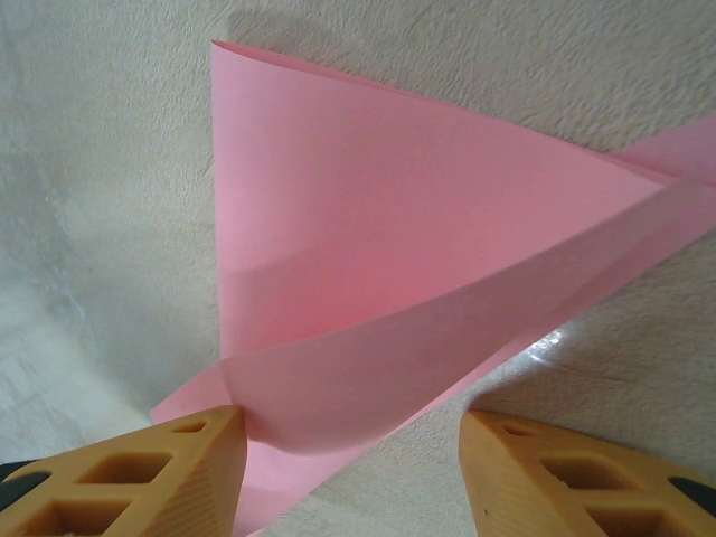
> Distance of the surface at (391, 273) from the lens in meters? Format: JSON
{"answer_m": 0.080}
> What's the range from the camera to the paper located at (392, 224) in meters? Format: JSON
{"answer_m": 0.076}
> Which is the far one, the surface at (168, 367) or the surface at (427, 344)? Format: JSON
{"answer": "surface at (168, 367)"}
> Tell me if the surface at (111, 236) is farther away than the surface at (194, 36). Format: JSON
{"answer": true}
> Give me the range from the camera to the surface at (572, 327). [meters] Format: JSON
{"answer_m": 0.069}
